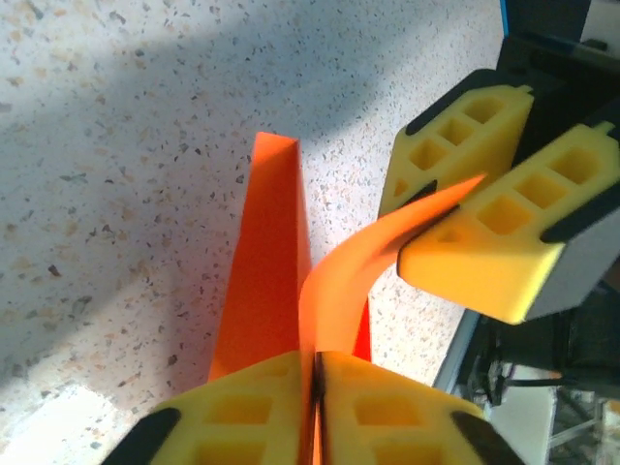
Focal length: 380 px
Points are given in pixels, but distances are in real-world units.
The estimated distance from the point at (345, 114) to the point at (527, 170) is 12.1 centimeters.
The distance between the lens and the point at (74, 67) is 10.4 centimeters.
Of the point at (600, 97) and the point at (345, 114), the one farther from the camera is the point at (345, 114).
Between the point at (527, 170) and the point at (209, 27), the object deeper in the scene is the point at (209, 27).
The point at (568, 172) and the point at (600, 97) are 3.3 centimeters apart.
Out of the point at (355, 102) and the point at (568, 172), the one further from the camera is the point at (355, 102).
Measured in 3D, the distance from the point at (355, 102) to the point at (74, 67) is 14.5 centimeters.
